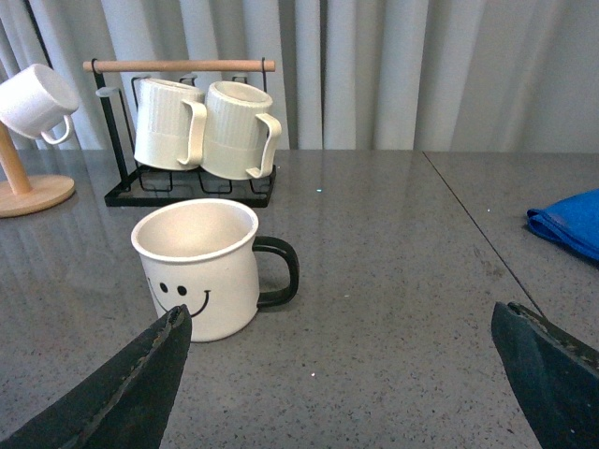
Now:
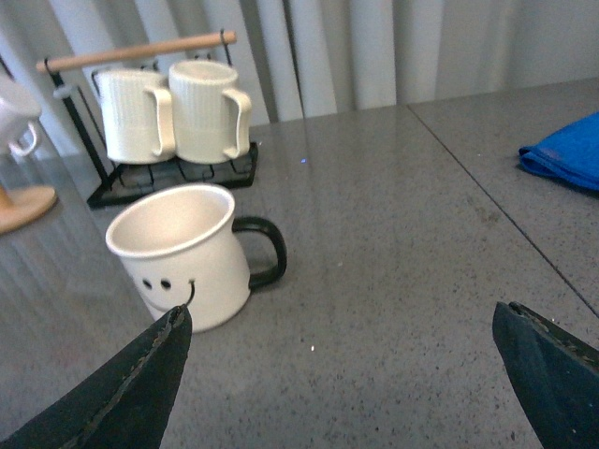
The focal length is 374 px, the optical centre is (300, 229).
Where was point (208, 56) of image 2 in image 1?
[245, 79]
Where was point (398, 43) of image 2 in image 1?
[422, 93]
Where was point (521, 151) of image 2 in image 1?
[530, 212]
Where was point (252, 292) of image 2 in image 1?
[258, 310]
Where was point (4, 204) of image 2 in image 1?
[22, 188]
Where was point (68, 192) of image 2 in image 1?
[85, 185]
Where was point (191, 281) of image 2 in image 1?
[206, 291]
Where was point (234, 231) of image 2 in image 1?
[253, 249]
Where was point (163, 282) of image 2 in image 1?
[179, 288]
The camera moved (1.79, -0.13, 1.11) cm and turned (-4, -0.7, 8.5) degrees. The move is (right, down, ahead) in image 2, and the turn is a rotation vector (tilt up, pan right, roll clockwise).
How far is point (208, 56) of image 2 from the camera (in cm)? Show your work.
Same point in image 1: (245, 79)
Lens distortion: small
With the camera's turn undone = (245, 79) rotated by (4, 0.7, -8.5) degrees = (224, 58)
Parallax in x = 224 - 208 = 16 px
Pixels from centre = 224 - 300 = -76 px
Depth = (focal length * move right - pixels from centre * move ahead) / parallax = (374 * 1.79 - (-76) * 1.11) / 16 = (669.46 - (-84.36)) / 16 = 753.82 / 16 = 47.1 cm
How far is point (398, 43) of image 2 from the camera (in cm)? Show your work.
Same point in image 1: (422, 93)
Lens distortion: small
With the camera's turn undone = (422, 93) rotated by (4, 0.7, -8.5) degrees = (407, 44)
Parallax in x = 407 - 398 = 9 px, too small to triangulate
Estimated depth ≈ 64.2 cm
